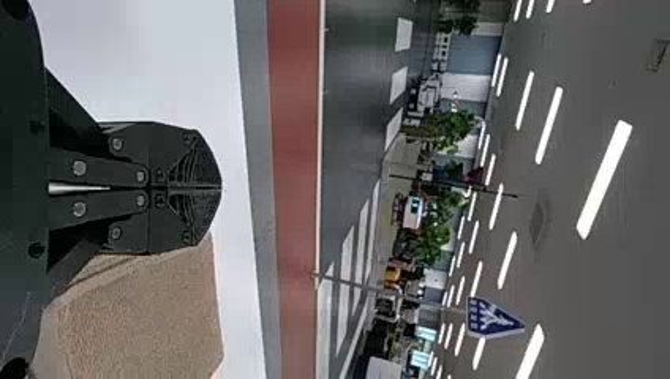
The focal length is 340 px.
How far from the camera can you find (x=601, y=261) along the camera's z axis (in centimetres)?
321.9

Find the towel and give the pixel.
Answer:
(146, 324)

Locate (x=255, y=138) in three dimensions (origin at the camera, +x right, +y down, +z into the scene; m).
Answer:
(-0.518, -0.323, 2.217)

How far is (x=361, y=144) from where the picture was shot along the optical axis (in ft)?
15.938

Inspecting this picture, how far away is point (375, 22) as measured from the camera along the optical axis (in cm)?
451.7

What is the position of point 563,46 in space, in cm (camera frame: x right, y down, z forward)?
(373.8, -232.1, 555.0)

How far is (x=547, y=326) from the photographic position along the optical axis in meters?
4.215

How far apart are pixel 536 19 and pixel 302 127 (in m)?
7.766

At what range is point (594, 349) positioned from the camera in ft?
10.096

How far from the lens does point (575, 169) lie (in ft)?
13.792

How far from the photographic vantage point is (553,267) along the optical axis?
431.6 cm

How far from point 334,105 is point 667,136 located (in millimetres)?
2773

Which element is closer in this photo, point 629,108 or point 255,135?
point 255,135

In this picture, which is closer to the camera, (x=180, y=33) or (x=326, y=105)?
(x=180, y=33)

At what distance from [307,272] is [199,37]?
11.160 ft

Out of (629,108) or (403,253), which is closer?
(629,108)

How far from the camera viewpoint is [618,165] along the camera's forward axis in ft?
10.574

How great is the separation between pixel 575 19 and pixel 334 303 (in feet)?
18.284
